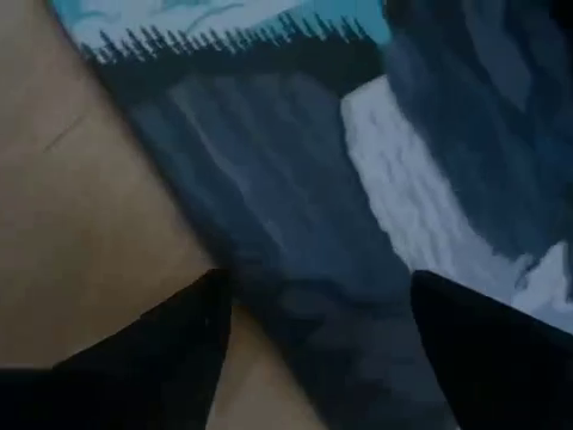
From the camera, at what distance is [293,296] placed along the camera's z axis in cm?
10.7

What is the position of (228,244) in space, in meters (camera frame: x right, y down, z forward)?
(-0.015, 0.008, 0.101)

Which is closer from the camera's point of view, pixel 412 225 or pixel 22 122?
pixel 22 122

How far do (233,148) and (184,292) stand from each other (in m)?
0.040

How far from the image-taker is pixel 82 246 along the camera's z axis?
0.089 meters

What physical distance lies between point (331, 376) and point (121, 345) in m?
0.066

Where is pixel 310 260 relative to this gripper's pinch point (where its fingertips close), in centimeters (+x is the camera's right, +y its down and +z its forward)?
(-0.3, -0.7, 0.0)

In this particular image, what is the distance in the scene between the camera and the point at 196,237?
9.9 centimetres

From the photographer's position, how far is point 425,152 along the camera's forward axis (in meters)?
0.128

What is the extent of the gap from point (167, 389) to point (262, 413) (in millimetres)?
48

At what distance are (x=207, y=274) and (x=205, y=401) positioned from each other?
0.098 ft

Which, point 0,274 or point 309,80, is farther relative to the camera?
point 309,80

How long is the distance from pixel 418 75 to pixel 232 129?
0.068 metres

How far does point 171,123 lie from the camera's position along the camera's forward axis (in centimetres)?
9.8

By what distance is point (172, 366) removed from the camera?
0.208ft

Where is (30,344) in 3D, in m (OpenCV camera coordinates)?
(-0.056, 0.028, 0.083)

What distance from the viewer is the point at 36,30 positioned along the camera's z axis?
89 mm

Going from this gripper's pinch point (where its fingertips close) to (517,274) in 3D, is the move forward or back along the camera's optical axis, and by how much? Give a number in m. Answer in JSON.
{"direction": "forward", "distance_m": 0.030}

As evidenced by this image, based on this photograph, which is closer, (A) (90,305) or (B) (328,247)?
(A) (90,305)

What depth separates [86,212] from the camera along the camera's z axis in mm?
90

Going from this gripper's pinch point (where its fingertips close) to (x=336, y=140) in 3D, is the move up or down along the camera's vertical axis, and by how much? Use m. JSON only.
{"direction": "up", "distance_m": 0.042}

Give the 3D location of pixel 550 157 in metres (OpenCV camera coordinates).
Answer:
(0.102, -0.022, 0.149)

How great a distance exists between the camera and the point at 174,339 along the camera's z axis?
6.5cm

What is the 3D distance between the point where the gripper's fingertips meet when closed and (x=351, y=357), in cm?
2.4

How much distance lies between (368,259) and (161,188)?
0.063 metres
